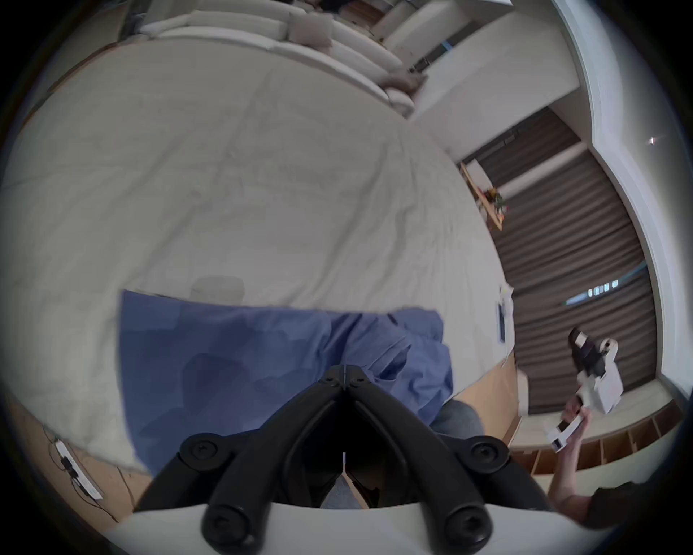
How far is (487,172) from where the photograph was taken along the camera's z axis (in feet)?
8.629

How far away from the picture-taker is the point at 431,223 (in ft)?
1.457

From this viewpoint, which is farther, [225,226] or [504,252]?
[504,252]

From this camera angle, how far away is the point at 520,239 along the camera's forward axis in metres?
2.246

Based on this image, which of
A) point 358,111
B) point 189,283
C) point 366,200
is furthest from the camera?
point 358,111

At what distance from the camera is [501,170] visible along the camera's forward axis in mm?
2411

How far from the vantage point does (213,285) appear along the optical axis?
15.5 cm

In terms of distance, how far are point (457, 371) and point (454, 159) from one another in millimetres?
2329

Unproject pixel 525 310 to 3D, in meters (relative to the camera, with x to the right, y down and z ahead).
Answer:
(2.460, 0.447, 2.094)

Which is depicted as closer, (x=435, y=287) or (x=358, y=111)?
(x=435, y=287)

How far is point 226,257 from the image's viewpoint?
6.68 inches

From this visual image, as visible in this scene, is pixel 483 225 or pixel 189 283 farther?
pixel 483 225

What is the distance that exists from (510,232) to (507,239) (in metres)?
0.117

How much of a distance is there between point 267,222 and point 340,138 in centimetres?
26.7

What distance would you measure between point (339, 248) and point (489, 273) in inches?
26.06

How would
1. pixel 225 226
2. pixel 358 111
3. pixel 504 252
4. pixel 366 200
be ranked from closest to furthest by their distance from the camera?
1. pixel 225 226
2. pixel 366 200
3. pixel 358 111
4. pixel 504 252

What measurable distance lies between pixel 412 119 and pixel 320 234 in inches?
75.04

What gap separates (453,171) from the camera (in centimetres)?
86.0

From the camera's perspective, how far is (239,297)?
0.544ft

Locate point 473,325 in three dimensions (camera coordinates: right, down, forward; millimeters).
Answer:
(317, 118, 441)

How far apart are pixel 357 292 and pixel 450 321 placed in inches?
9.49

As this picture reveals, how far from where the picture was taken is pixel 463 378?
35.6 centimetres

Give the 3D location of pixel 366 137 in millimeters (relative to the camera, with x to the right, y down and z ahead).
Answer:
(46, -333, 411)
